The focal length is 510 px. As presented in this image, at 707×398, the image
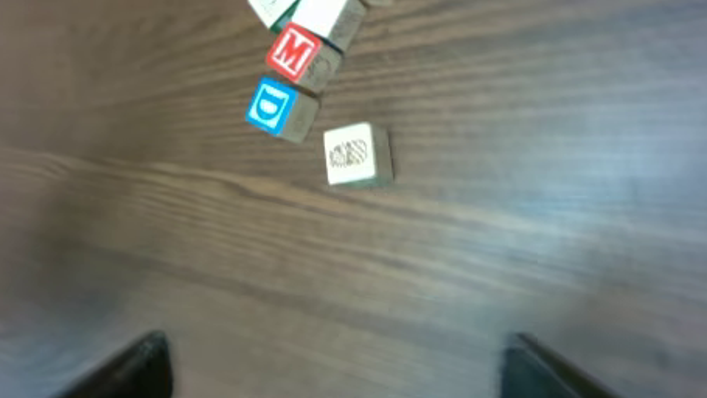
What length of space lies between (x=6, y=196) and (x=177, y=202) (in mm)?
228

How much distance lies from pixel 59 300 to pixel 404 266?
31.9cm

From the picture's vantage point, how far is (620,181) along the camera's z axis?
253 millimetres

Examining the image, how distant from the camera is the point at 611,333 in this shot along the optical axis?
251 mm

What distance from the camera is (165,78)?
1.295 ft

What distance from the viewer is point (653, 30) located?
0.251 meters

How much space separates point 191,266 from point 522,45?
0.875ft

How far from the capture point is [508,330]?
27.1 cm

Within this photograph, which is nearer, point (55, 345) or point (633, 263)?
point (633, 263)

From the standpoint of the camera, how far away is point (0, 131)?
49.2 centimetres

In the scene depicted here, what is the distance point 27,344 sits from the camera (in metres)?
0.446

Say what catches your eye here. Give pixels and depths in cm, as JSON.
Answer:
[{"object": "blue-print block", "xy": [272, 106], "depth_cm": 31.0}, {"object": "green-print block", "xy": [358, 153], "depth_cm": 28.3}]

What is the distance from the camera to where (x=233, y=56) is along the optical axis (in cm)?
36.6

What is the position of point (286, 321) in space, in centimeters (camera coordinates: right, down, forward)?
(-4.4, 7.9, 33.0)

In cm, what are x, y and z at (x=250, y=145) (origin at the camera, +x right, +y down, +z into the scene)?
(-7.2, -3.8, 35.2)

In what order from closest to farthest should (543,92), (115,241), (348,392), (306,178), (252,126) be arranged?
(543,92)
(348,392)
(306,178)
(252,126)
(115,241)

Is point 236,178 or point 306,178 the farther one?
point 236,178

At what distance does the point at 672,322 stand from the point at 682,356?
0.60 inches
